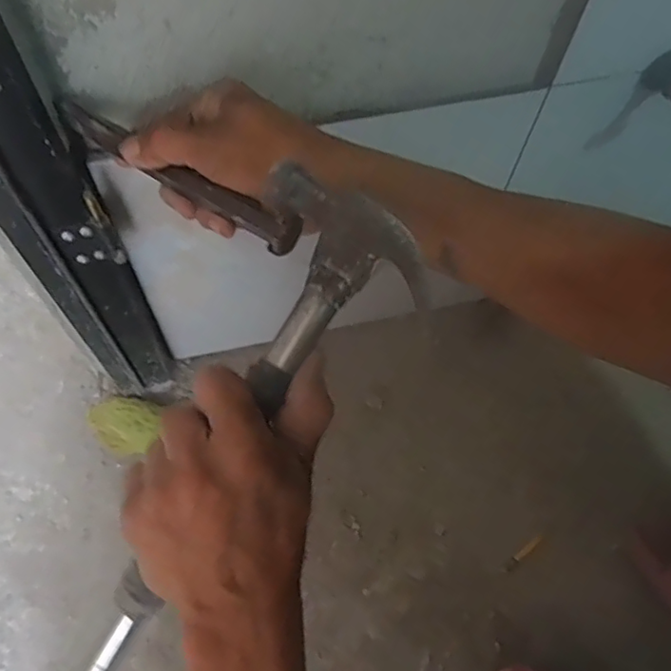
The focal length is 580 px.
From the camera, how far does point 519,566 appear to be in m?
0.57

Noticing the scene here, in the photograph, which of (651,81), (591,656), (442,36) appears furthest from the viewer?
(591,656)

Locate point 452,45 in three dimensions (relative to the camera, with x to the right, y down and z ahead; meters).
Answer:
(0.079, -0.196, 0.409)

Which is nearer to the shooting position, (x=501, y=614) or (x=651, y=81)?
(x=651, y=81)

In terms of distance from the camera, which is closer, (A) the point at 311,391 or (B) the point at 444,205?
(A) the point at 311,391

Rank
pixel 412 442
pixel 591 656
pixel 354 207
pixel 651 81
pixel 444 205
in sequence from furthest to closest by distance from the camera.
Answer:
pixel 412 442
pixel 591 656
pixel 651 81
pixel 444 205
pixel 354 207

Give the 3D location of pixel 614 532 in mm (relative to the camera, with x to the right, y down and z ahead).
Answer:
(281, 200, 586)

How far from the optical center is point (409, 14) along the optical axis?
1.254ft

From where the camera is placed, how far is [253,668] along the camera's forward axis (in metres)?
0.24

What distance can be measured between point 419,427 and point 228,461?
43.4 cm

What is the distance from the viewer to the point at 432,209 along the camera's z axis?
312mm

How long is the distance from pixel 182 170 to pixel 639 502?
54.7 cm

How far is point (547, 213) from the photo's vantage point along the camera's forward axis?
1.031 ft

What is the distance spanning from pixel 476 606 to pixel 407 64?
0.48 m

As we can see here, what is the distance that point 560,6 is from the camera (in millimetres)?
404

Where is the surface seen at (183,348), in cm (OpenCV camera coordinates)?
(-16.9, 1.5, 63.2)

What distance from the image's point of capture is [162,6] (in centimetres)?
33.4

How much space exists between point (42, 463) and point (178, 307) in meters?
0.23

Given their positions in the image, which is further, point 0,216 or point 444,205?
point 0,216

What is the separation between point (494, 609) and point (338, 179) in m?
0.45

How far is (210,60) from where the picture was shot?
1.206ft

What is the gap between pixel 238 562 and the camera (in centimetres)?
23.9

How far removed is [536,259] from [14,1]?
0.31m
